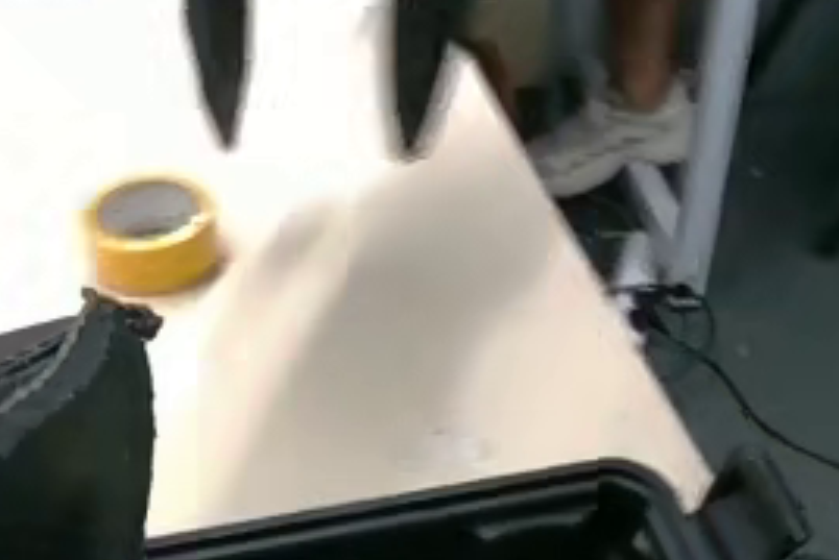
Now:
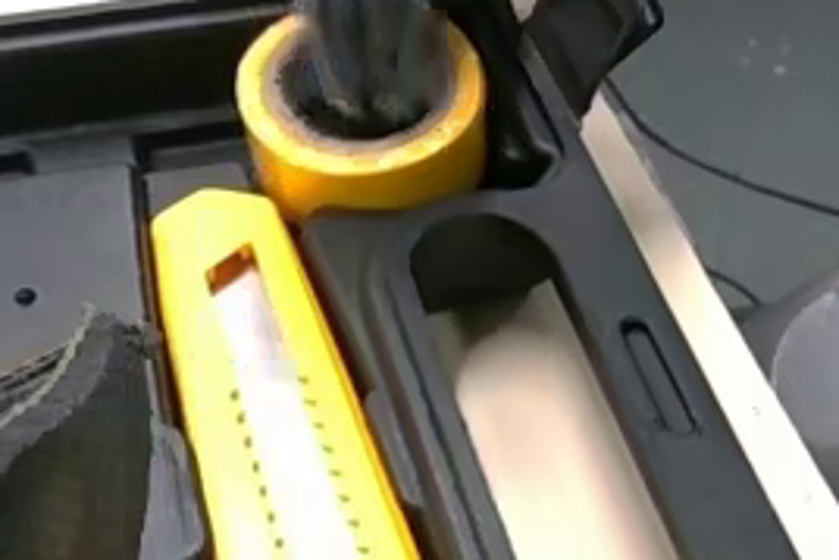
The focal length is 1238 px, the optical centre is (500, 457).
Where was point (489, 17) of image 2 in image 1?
[658, 506]
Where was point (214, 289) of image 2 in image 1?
out of view
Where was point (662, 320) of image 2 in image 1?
out of view
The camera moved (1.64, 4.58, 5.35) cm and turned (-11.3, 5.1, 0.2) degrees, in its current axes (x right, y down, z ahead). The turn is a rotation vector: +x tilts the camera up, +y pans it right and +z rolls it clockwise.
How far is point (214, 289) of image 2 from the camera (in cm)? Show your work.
In image 1: out of view, so can't triangulate
Depth by eye ≈ 22.8 cm
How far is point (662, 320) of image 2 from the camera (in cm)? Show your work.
In image 1: out of view, so can't triangulate
Depth by eye ≈ 22.8 cm
